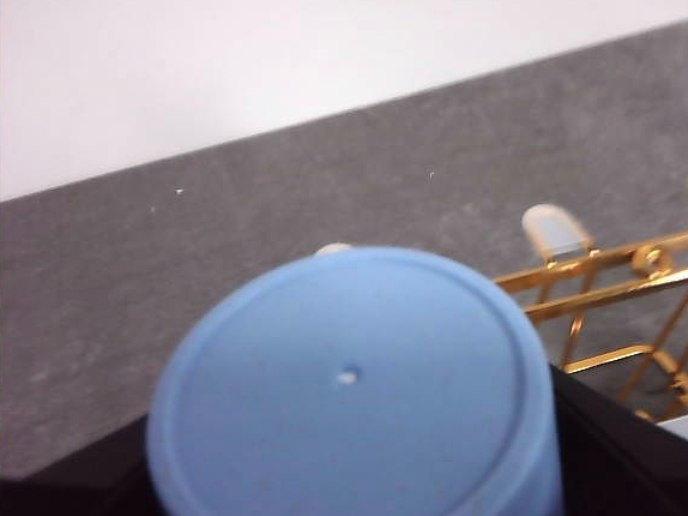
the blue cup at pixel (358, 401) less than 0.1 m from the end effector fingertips Yes
